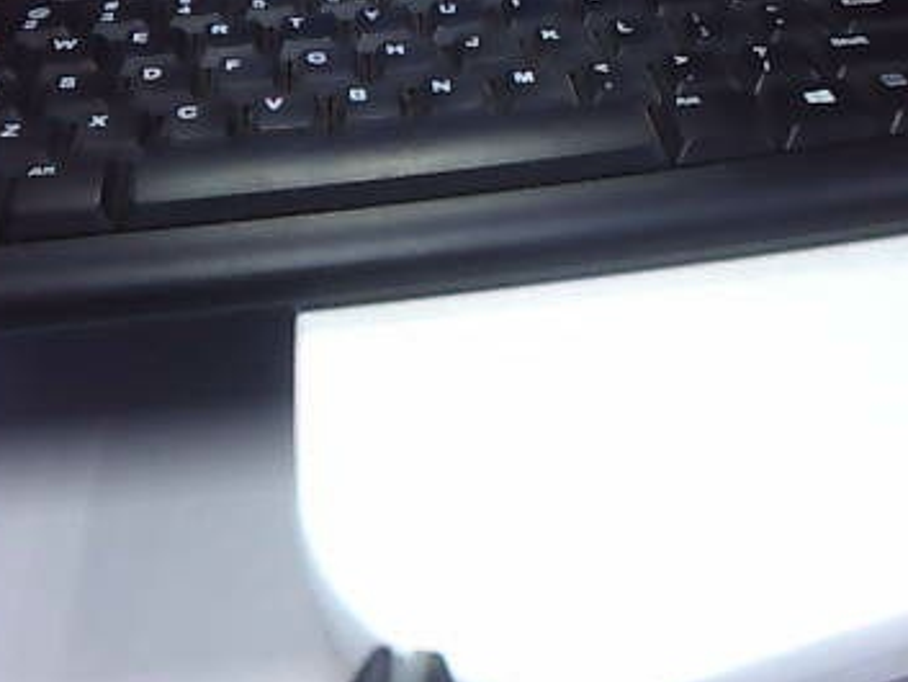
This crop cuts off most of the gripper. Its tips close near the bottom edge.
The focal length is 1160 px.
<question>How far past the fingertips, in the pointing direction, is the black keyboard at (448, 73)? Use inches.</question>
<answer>To be level with the black keyboard at (448, 73), the gripper must still advance 7.3 in.</answer>
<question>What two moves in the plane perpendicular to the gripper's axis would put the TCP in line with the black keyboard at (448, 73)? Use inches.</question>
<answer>To center the black keyboard at (448, 73) on the tool axis, the gripper moves 0.4 in to the left and 1.0 in down.</answer>
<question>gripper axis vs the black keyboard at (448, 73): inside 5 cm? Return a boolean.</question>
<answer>True</answer>
